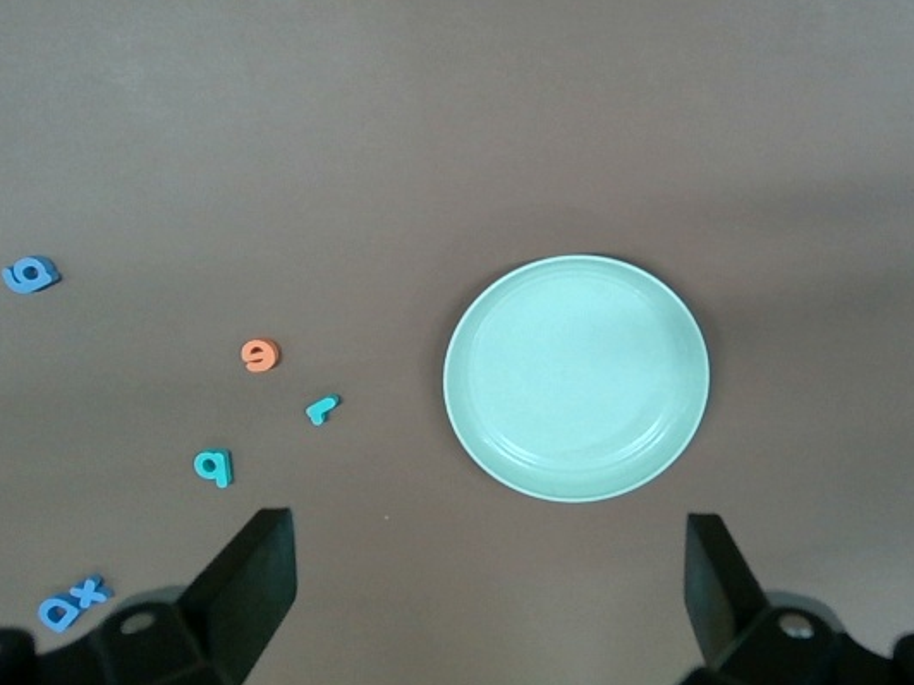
Prompt: fingertips—the plate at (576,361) distance, in millimeters? Just the number.
Response: 353

